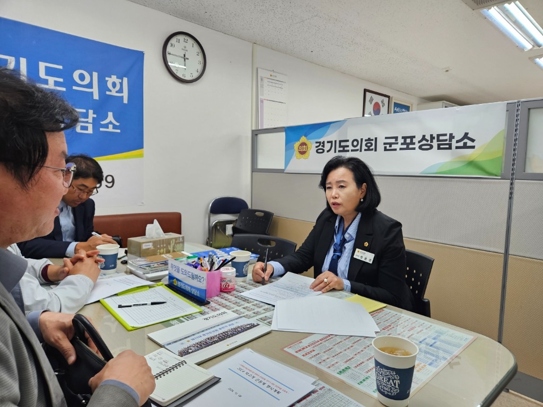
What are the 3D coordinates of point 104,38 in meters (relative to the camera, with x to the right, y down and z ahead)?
(-1.37, -1.35, 2.74)

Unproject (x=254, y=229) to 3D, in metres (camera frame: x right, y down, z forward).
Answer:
(-0.17, 0.26, 3.43)

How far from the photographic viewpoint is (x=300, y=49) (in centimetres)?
392

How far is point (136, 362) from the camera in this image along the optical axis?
68cm

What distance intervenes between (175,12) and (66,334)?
3.07m

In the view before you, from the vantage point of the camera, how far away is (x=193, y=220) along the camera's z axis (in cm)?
346

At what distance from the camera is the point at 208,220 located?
11.7ft

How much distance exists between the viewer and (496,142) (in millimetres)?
2006

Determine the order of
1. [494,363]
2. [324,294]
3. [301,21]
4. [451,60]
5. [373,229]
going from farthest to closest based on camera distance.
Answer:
[451,60], [301,21], [373,229], [324,294], [494,363]

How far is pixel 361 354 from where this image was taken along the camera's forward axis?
920 millimetres

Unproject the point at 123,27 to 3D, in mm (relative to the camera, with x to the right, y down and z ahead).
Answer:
(-1255, -1488, 2828)

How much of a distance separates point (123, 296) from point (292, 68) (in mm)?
3624

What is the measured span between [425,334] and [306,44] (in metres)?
3.48

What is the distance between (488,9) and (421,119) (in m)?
1.35

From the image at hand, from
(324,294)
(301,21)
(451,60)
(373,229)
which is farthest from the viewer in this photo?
(451,60)

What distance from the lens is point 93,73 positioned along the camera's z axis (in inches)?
106

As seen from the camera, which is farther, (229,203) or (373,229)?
(229,203)

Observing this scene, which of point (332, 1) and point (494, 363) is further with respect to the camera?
point (332, 1)

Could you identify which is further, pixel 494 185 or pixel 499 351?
pixel 494 185

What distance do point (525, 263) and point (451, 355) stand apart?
1368 millimetres

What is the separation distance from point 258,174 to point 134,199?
133 cm

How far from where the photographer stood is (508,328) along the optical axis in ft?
6.48

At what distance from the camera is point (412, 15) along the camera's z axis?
3.00 m
